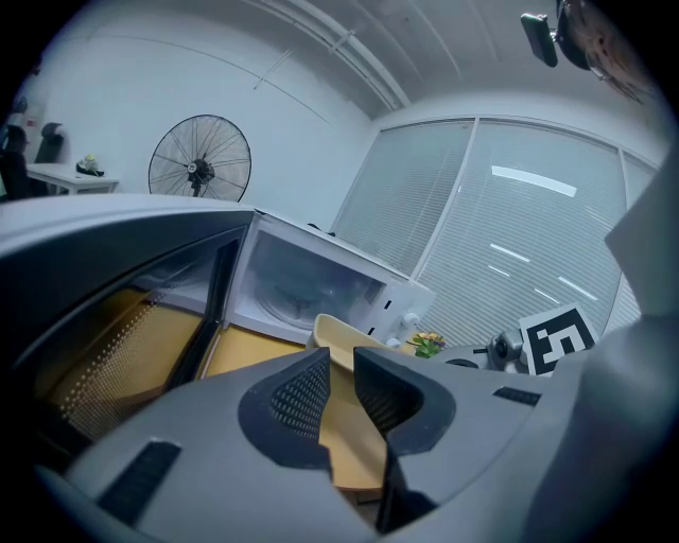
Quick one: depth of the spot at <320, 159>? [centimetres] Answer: It's roughly 150.5 centimetres from the lens.
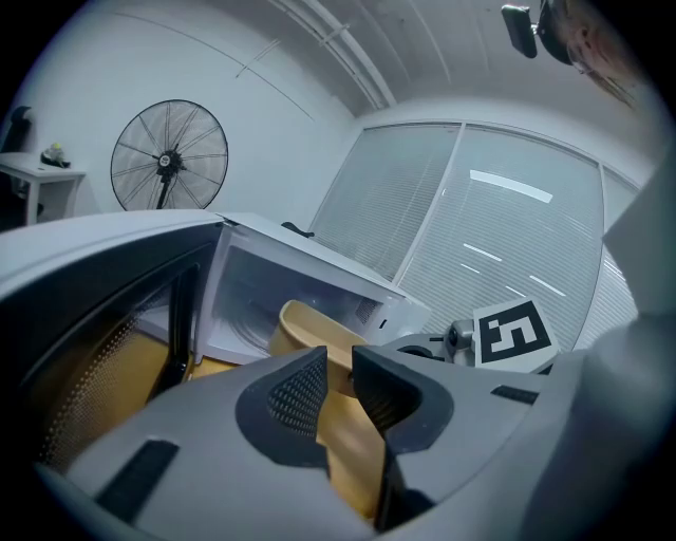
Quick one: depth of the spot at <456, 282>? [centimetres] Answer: It's roughly 74.6 centimetres from the lens.
